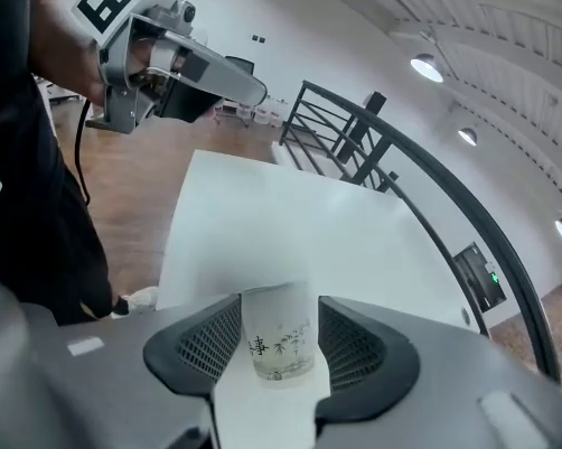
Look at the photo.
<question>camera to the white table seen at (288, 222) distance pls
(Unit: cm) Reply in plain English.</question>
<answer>The white table seen at (288, 222) sits 30.1 centimetres from the camera.</answer>
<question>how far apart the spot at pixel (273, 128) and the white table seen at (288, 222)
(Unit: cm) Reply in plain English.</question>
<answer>The distance from the spot at pixel (273, 128) to the white table seen at (288, 222) is 333.4 centimetres.</answer>
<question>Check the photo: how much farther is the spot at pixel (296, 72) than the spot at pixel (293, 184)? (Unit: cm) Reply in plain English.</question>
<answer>The spot at pixel (296, 72) sits deeper in the scene than the spot at pixel (293, 184), by 201.3 centimetres.</answer>
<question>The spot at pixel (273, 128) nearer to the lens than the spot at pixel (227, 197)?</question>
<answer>No</answer>
